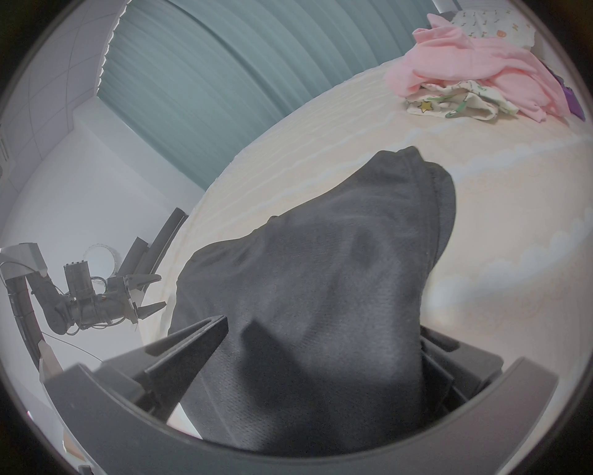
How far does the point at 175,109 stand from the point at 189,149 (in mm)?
536

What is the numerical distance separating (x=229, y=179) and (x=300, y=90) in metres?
1.067

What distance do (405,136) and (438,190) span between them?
101mm

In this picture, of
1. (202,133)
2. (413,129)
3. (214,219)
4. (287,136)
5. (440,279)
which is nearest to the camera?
(440,279)

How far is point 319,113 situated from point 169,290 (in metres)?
0.672

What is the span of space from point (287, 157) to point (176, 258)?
47.9 centimetres

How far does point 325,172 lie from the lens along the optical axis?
0.193 metres

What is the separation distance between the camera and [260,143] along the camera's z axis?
76.2cm

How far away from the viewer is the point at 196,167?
1879mm

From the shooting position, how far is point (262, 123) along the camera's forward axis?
1.316 meters

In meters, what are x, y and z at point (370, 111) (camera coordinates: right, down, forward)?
(0.133, -0.226, 0.224)

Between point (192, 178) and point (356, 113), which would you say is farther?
point (192, 178)

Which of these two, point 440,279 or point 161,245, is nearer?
point 440,279

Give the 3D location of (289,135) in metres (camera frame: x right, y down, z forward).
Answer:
(-0.021, -0.324, 0.455)

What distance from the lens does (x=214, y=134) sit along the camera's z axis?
4.780 feet

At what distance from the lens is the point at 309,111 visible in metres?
0.553

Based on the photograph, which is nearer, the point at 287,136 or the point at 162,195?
the point at 287,136

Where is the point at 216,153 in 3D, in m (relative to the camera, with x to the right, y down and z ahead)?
(-0.959, -1.018, 1.676)

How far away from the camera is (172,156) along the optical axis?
5.680 ft

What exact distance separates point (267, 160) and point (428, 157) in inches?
15.68

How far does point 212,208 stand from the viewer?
520 mm

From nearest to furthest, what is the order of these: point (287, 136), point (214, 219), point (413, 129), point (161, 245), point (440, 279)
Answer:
1. point (440, 279)
2. point (413, 129)
3. point (214, 219)
4. point (287, 136)
5. point (161, 245)

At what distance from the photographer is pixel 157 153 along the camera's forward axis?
5.447 ft
